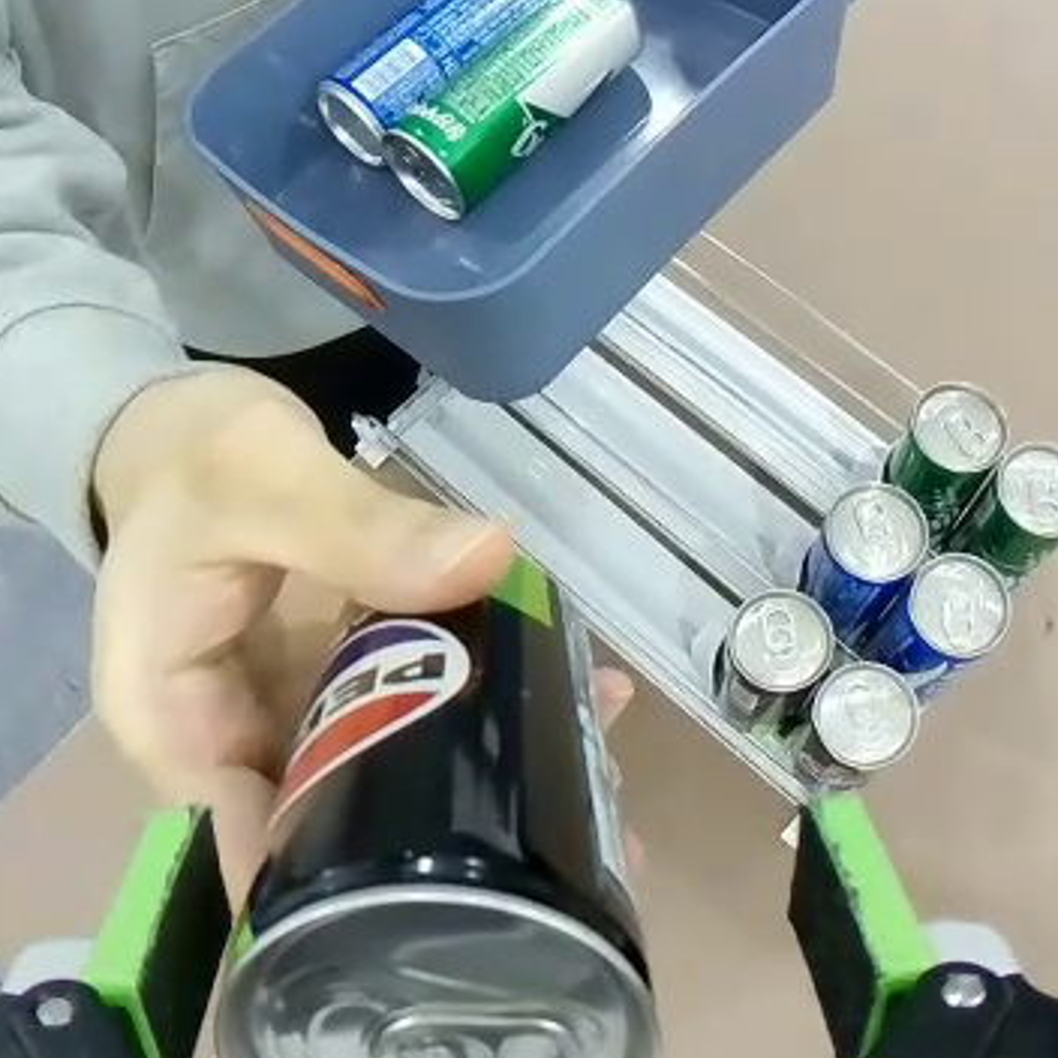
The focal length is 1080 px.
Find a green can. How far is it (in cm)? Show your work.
Location: (458, 145)
Edge pixels: (485, 56), (551, 130)
Span in pixels = √((551 − 485)² + (130 − 56)²) = 99 px
Real span ≈ 4.5 cm
Distance = focal length × real span ÷ span in pixels = 1080 × 4.5 ÷ 99 = 49.1 cm
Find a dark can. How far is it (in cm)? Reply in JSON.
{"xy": [437, 1002], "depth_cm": 11.9}
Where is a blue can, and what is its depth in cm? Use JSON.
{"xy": [437, 40], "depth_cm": 47.0}
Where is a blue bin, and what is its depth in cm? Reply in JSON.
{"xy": [497, 296], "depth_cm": 37.9}
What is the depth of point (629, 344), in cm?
71.6
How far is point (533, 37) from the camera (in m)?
0.466
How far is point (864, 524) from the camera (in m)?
0.509
